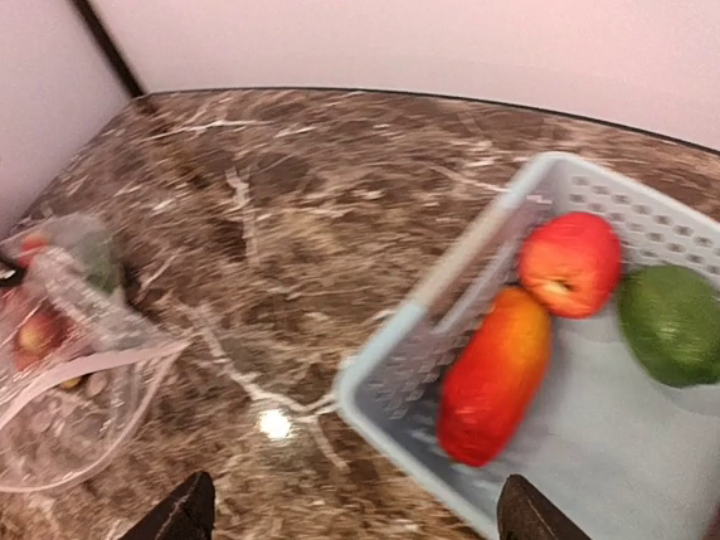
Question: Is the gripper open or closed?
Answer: Open.

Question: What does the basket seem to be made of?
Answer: It seems to be made of plastic.

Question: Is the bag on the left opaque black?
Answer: No, it's clear.

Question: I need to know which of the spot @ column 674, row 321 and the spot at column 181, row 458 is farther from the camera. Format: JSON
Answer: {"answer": "spot at column 181, row 458"}

